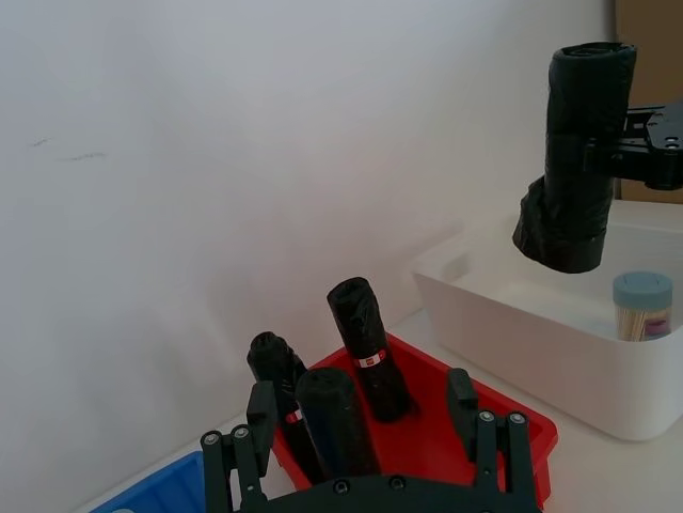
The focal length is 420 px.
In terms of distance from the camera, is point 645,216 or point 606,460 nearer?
point 606,460

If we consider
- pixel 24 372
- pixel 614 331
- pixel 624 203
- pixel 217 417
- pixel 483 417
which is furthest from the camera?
pixel 624 203

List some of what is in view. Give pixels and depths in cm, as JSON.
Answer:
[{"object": "standing black roll", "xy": [336, 422], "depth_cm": 27.7}]

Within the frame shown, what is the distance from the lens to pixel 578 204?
0.28m

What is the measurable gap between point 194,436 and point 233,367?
0.10 m

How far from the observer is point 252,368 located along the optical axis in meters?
0.36

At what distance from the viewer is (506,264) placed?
60.9 centimetres

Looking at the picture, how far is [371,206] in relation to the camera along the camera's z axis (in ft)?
1.90

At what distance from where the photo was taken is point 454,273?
22.97 inches

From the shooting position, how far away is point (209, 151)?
46.6 cm

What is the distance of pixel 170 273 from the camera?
0.47 meters

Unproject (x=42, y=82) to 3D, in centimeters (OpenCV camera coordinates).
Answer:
(-27.8, -15.5, 38.4)

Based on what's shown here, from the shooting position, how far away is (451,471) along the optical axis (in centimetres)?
37.7

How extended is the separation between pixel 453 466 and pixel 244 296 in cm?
29.3

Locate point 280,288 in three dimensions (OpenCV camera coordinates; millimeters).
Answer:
(-80, 47, 534)

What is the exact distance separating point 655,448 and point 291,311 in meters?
0.39

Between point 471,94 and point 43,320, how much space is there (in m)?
0.62

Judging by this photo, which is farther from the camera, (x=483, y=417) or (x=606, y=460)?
(x=606, y=460)
